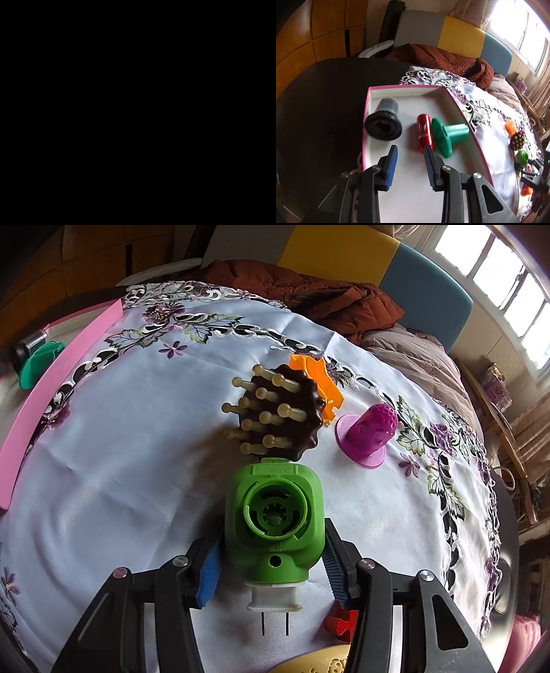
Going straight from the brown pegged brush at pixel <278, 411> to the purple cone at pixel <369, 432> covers 9 cm.
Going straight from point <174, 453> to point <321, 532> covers 10 cm.
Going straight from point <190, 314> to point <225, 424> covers 20 cm.
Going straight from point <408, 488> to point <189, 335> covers 27 cm.
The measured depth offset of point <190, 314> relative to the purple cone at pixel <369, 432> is 6 cm.
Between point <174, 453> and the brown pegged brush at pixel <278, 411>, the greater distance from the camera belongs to point <174, 453>.
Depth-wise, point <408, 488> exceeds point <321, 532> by 8 cm.
